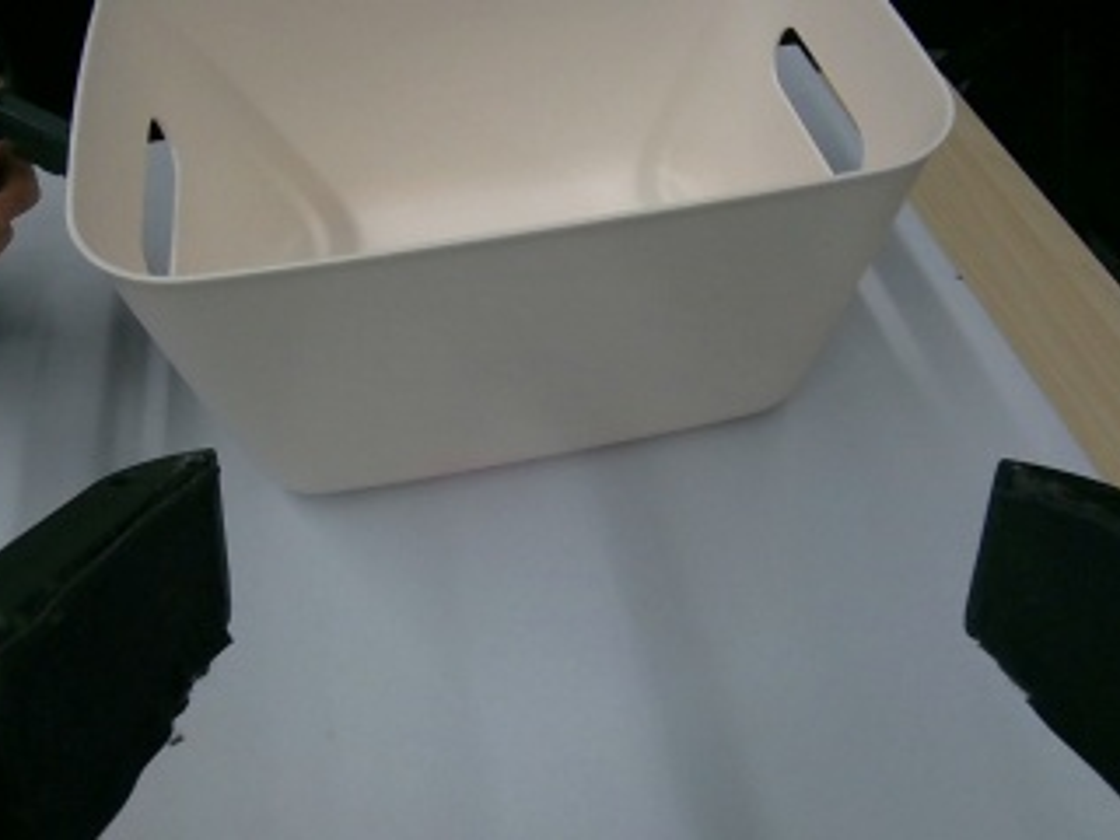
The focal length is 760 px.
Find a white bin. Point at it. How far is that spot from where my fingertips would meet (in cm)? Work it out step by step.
Where the fingertips would meet: pixel (580, 464), depth ≈ 11.2 cm
White bin: pixel (446, 316), depth ≈ 22.6 cm
Forward = object depth − fingertip depth = 22.6 − 11.2 = 11.4 cm
Right of the fingertips ≈ -3.1 cm
Down from the fingertips ≈ -3.7 cm
Total distance = √(forward² + right² + down²) = √(11.4² + (-3.1)² + (-3.7)²) = 12.4 cm
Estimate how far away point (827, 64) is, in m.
0.287
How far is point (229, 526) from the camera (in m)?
0.318
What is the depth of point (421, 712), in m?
0.279
